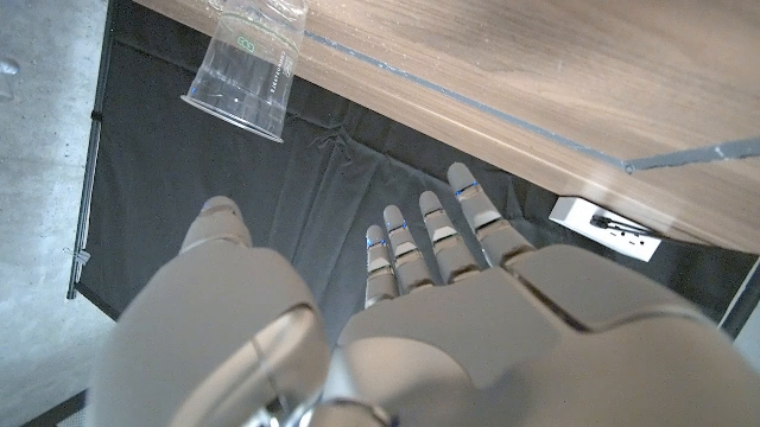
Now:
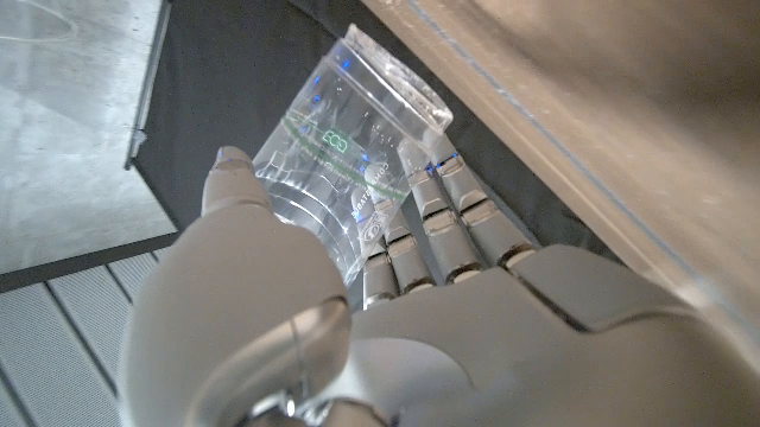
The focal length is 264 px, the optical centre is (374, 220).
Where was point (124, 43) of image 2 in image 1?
[55, 171]
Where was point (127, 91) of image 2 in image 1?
[63, 217]
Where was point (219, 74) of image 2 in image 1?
[159, 166]
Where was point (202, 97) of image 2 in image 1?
[145, 193]
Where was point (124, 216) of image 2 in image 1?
[72, 359]
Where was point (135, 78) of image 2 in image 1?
[71, 202]
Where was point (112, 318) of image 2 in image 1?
out of view
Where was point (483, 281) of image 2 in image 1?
on the gripper
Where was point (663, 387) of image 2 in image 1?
on the gripper
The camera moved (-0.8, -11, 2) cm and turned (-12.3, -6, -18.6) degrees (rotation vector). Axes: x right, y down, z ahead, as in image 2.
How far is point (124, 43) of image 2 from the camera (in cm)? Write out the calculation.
Match in image 1: (55, 171)
Lens distortion: small, but non-square pixels can throw off triangulation
Depth by eye ≈ 81.0 cm
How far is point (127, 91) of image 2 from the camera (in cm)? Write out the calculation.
Match in image 1: (63, 217)
Lens distortion: small, but non-square pixels can throw off triangulation
Depth by eye ≈ 90.5 cm
